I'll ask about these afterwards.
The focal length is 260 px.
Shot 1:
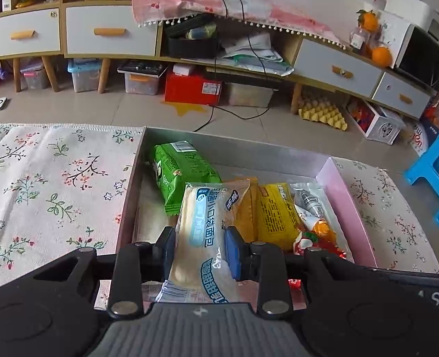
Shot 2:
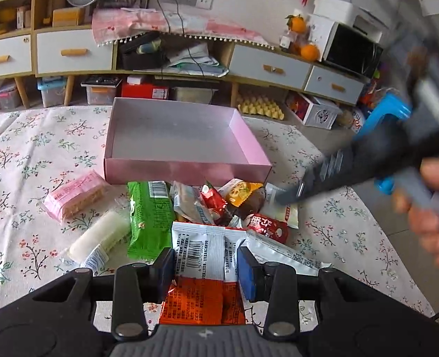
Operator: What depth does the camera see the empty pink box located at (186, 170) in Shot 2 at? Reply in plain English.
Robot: 36.5 cm.
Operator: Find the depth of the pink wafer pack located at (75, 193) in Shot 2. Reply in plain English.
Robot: Roughly 28.3 cm from the viewpoint.
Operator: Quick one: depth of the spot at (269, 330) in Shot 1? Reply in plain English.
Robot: Somewhere near 5.4 cm.
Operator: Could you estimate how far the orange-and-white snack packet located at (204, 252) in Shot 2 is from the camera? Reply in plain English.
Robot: It's roughly 14.3 cm from the lens.
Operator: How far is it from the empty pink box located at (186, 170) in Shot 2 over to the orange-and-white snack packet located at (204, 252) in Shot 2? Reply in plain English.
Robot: Around 23.2 cm, point to point.
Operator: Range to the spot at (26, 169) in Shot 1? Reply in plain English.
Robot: 24.8 cm, roughly.
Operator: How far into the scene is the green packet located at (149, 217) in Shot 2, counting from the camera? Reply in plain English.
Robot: Somewhere near 26.5 cm.
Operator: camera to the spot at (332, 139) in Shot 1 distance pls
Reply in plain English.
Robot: 111.7 cm, roughly.
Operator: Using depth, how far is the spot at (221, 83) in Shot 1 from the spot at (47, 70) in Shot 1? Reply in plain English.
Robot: About 76.5 cm apart.
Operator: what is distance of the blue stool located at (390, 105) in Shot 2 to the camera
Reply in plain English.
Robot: Estimated at 114.0 cm.
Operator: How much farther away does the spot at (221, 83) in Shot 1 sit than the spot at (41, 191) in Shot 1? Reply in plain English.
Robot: I'd say 76.2 cm.
